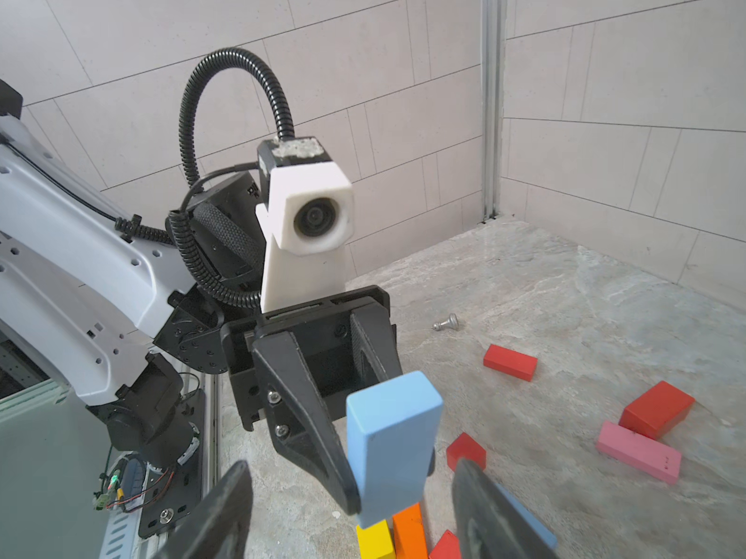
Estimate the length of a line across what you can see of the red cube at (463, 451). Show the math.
Physical size ≈ 4.0 cm
Edges: (446, 452), (485, 450)
Size in the image = √((485 - 446)² + (452 - 450)²) = 39 px
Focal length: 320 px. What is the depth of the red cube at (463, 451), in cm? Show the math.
Depth = focal length × physical size / size in the image = 320 × 4.0 / 39 = 32.8 cm
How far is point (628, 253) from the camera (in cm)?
54.2
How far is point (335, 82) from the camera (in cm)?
60.9
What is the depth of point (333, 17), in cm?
56.5
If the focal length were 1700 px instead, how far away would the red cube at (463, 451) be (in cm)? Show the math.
Depth = focal length × physical size / size in the image = 1700 × 4.0 / 39 = 174.4 cm
